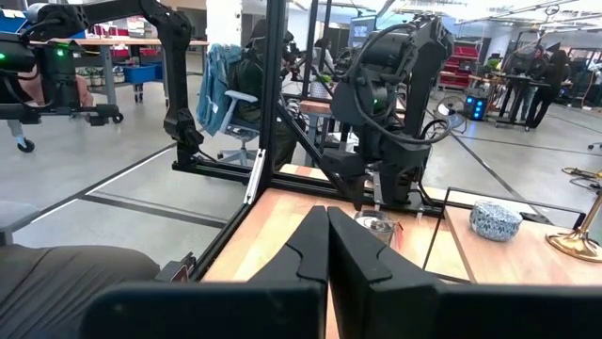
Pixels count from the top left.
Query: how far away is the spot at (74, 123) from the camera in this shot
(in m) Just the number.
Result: 3.7
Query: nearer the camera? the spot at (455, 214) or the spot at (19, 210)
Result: spot at (455, 214)
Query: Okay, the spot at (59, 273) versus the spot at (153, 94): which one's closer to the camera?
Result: spot at (59, 273)
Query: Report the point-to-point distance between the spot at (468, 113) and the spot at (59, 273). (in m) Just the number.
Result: 6.0
